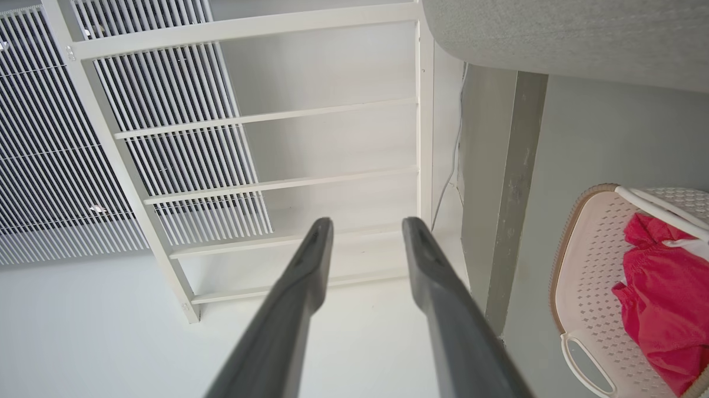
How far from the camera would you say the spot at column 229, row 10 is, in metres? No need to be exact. 0.82
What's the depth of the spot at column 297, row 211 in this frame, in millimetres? 1122
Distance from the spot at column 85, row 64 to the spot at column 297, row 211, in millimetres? 714
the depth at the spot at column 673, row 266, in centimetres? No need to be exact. 34
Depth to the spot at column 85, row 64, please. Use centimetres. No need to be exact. 69
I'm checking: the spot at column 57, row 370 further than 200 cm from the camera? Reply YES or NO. NO
